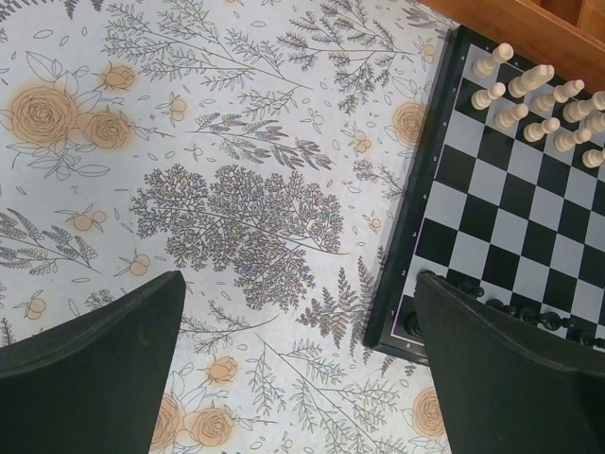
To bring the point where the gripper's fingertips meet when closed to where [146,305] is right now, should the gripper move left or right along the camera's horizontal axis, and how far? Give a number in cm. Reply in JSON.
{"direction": "left", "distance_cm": 4.3}

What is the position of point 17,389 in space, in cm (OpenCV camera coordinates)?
(-4.5, 2.5, 6.3)

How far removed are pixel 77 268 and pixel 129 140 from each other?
0.09m

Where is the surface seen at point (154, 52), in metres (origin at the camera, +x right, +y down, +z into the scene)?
(-0.108, -0.127, 0.297)

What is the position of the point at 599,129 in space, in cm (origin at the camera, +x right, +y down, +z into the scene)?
(26.9, -8.9, 36.2)

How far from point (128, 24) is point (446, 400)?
31.4 centimetres

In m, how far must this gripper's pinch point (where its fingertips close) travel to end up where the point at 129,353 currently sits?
0.07

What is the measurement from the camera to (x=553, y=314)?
13.18 inches

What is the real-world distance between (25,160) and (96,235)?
6.8 centimetres

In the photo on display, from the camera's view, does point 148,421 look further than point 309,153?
No

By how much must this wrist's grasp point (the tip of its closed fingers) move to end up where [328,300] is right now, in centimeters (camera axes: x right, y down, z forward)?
(2.0, 3.6, 16.2)

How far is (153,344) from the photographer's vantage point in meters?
0.12

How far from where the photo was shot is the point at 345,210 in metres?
0.32

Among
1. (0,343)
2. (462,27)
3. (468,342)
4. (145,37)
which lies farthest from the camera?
(462,27)

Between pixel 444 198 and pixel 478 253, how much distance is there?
5.3 centimetres

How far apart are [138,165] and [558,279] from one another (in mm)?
352

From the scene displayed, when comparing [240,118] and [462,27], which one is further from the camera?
[462,27]

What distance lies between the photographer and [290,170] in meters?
0.31

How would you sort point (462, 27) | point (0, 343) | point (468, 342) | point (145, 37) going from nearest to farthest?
point (468, 342), point (0, 343), point (145, 37), point (462, 27)

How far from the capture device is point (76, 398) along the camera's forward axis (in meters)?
0.08

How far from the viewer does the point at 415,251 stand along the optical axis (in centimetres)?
31.5

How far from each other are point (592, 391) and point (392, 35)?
1.139 ft

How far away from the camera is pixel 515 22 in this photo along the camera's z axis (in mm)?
343

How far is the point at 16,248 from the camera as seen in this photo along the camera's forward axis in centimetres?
26.3

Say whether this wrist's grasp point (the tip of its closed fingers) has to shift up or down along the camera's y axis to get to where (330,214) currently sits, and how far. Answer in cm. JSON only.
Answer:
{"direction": "up", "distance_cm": 3.0}

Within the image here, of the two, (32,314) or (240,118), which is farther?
(240,118)

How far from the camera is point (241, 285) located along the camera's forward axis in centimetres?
29.6
